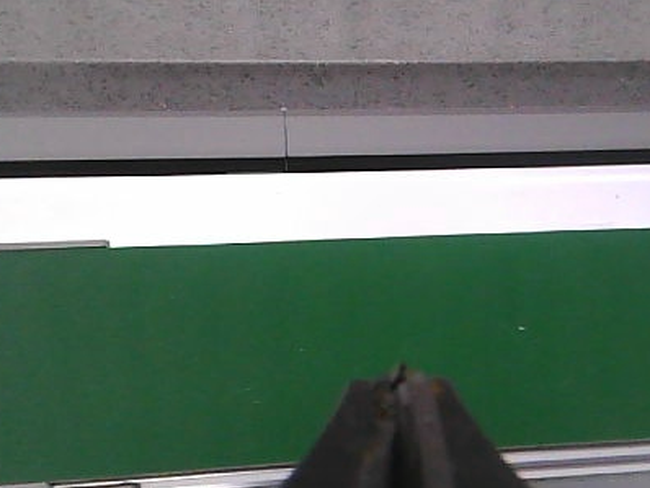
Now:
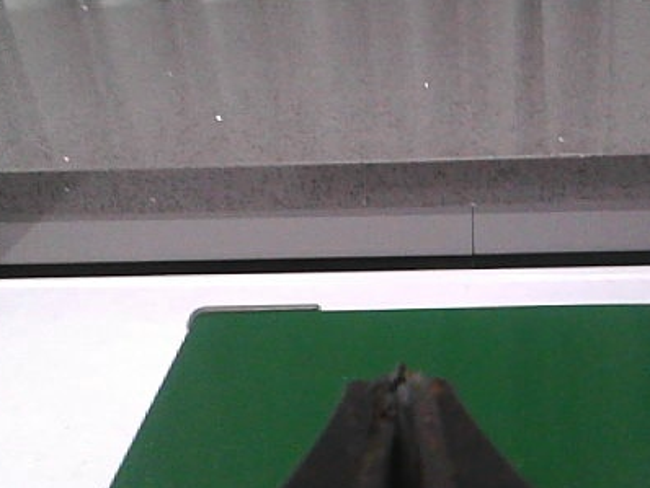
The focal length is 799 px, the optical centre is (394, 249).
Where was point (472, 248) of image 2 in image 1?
[283, 152]
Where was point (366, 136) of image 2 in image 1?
[164, 26]
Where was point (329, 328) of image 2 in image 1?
[127, 270]
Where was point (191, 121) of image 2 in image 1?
out of view
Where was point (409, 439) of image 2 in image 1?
on the gripper
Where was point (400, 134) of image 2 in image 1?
[204, 25]
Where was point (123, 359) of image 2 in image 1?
out of view
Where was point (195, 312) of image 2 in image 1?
out of view
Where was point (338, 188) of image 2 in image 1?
[133, 89]
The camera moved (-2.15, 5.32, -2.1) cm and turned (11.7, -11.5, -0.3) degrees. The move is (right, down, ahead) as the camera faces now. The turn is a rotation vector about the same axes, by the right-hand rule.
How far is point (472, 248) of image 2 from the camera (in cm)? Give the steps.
Match in image 1: (283, 152)
Lens distortion: small
With the camera's turn undone = (283, 152) rotated by (-11.7, 11.5, 0.3) degrees = (445, 316)
Disparity in y = 316 - 248 = 68 px
Pixels from centre = 316 - 249 = 67 px
Depth = (focal length * move down - pixels from centre * move ahead) / disparity = (799 * 5.32 - 67 * (-2.1)) / 68 = (4250.68 - (-140.7)) / 68 = 4391.38 / 68 = 64.6 cm
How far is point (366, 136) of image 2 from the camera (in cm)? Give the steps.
Match in image 1: (164, 26)
Lens distortion: small
With the camera's turn undone = (164, 26) rotated by (-11.7, 11.5, 0.3) degrees = (336, 199)
Disparity in y = 199 - 136 = 63 px
Pixels from centre = 199 - 249 = -50 px
Depth = (focal length * move down - pixels from centre * move ahead) / disparity = (799 * 5.32 - (-50) * (-2.1)) / 63 = (4250.68 - 105) / 63 = 4145.68 / 63 = 65.8 cm
